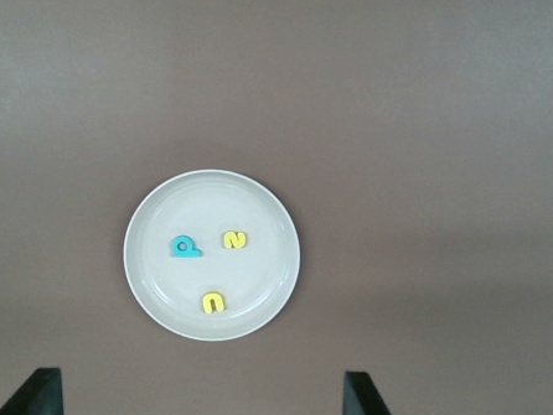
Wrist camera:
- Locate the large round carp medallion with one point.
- Not in view
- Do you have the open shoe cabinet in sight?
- No
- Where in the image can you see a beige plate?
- (264, 209)
